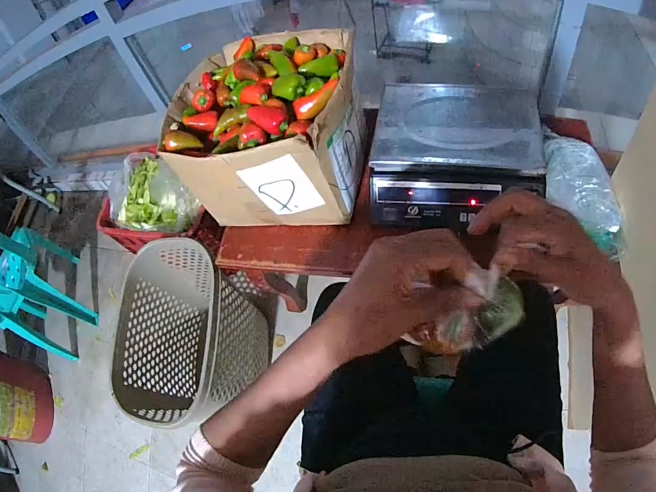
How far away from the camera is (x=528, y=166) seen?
609 mm

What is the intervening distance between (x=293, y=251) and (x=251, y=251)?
3.78 inches

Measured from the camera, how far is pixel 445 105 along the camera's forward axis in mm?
703

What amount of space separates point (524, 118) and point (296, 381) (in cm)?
66.0

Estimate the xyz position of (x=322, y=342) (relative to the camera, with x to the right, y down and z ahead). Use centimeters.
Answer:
(-0.6, 7.2, 27.5)

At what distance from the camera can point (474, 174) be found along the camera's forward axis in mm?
647

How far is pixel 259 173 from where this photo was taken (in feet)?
1.984

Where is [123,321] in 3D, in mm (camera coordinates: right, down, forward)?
(-551, 198, 867)

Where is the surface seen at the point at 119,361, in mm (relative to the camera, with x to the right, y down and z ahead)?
(-554, 292, 822)

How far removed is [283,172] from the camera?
2.014ft

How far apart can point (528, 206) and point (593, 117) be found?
126.5cm

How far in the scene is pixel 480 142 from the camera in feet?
2.122

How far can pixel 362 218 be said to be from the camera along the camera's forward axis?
766 millimetres

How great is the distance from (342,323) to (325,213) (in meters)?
0.475

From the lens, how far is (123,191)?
120.5cm

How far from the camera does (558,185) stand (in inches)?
25.01
